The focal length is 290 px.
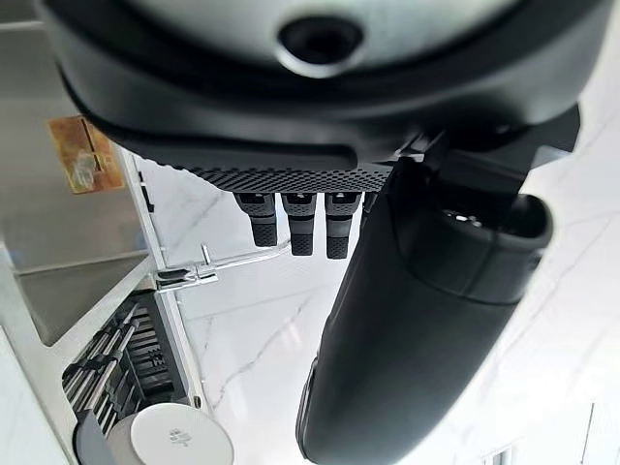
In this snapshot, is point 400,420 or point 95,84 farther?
point 400,420

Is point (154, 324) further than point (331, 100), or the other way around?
point (154, 324)

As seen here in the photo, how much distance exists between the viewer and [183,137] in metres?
0.064

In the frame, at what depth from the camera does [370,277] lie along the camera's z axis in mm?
72

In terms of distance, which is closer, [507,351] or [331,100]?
[331,100]

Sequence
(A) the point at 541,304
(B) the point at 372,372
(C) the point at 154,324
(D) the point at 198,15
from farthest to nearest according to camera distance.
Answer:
1. (A) the point at 541,304
2. (C) the point at 154,324
3. (B) the point at 372,372
4. (D) the point at 198,15

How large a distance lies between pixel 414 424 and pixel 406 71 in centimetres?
8.4

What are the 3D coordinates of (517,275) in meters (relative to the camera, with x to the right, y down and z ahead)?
(0.040, 0.007, 0.061)

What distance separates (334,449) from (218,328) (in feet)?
2.121

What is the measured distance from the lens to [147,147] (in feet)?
0.218

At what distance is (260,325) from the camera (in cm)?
70.5

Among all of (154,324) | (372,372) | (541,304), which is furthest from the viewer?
(541,304)

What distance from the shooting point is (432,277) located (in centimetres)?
6.5

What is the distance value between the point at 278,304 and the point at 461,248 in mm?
681

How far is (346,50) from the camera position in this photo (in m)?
0.051

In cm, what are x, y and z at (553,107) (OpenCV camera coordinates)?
(4.2, -2.5, 5.3)

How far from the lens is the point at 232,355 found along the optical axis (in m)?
0.695

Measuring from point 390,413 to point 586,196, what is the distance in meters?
1.028

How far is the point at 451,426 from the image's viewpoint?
876 millimetres

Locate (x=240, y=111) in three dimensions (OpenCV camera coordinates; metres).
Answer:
(-0.016, -0.026, 0.057)

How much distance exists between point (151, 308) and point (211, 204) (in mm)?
235

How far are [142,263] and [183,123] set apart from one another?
37.4 cm

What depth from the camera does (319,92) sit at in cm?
5.5
